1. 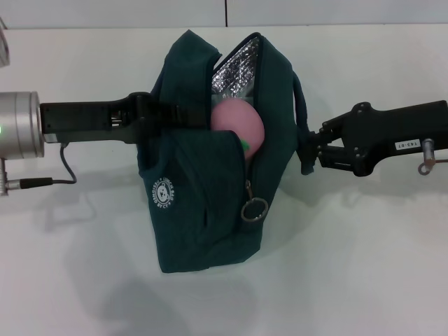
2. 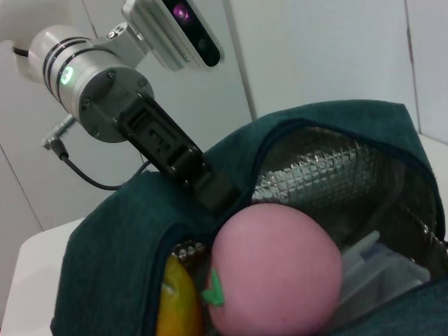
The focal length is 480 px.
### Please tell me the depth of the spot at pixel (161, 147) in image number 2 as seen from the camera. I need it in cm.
27.3

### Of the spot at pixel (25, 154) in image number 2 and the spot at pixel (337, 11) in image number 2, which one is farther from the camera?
spot at pixel (25, 154) in image number 2

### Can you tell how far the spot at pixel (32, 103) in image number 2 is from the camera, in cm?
141.4

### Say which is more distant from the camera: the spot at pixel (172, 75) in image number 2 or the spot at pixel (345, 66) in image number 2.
spot at pixel (172, 75) in image number 2

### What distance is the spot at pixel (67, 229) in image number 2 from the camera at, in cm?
72.1

